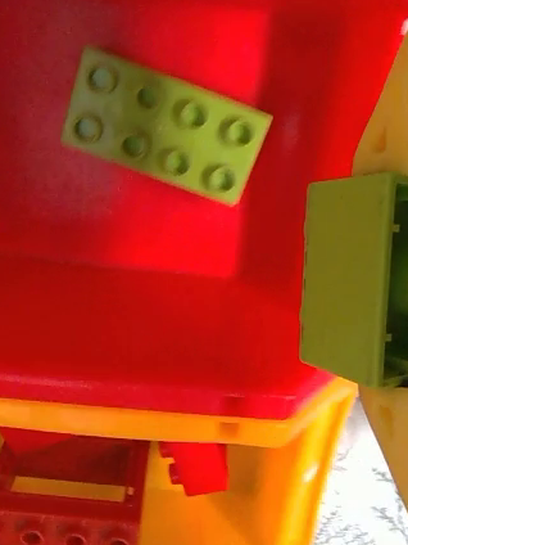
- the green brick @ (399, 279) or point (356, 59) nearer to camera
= green brick @ (399, 279)
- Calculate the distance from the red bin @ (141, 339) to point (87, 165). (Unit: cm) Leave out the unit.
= 7.3
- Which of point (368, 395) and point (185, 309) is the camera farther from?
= point (185, 309)
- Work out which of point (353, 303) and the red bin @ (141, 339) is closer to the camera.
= point (353, 303)
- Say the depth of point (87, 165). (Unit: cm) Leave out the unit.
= 18.9
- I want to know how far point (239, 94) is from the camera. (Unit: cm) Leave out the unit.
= 18.0
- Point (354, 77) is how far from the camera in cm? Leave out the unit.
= 16.2
